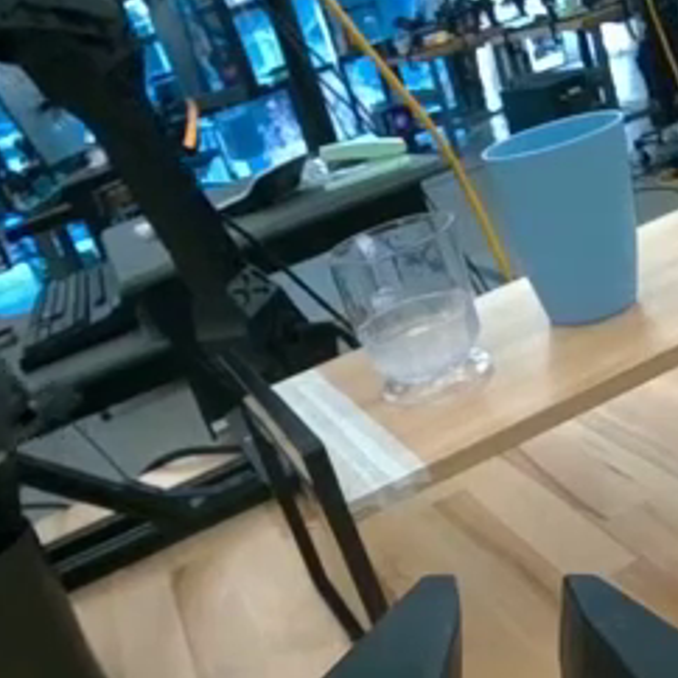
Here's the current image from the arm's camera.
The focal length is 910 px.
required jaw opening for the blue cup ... 7.4cm.
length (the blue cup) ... 11.6cm.
